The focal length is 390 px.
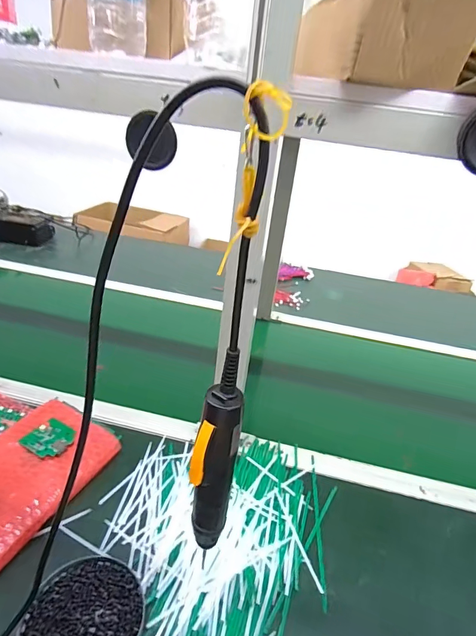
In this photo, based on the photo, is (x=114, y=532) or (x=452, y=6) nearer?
(x=452, y=6)

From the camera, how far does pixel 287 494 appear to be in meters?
0.534

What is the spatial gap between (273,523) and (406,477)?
24.4cm

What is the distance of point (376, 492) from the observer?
0.562 meters

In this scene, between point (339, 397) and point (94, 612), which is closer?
point (94, 612)

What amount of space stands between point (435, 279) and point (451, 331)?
1185mm

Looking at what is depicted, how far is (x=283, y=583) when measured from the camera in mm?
437

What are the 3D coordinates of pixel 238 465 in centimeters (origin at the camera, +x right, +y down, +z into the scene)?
(0.0, 21.6, 56.7)

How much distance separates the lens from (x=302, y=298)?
3.580 ft

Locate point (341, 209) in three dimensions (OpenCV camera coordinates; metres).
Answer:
(0.704, -0.732, 2.621)

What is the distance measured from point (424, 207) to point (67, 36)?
2.519 meters

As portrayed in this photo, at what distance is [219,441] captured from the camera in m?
0.307

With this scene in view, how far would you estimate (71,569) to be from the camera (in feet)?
1.363

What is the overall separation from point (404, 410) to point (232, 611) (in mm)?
736

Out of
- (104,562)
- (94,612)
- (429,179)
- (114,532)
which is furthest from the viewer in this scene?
(429,179)

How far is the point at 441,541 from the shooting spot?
49.8 centimetres

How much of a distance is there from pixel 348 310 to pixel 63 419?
0.791m

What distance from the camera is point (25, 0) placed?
1.945 feet

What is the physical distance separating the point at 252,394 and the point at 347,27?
0.867 meters

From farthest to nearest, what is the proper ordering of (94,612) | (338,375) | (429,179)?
(429,179), (338,375), (94,612)

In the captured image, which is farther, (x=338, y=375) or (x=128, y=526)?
(x=338, y=375)

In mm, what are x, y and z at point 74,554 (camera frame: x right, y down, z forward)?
(-185, 267, 436)

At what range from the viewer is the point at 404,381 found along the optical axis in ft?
3.268
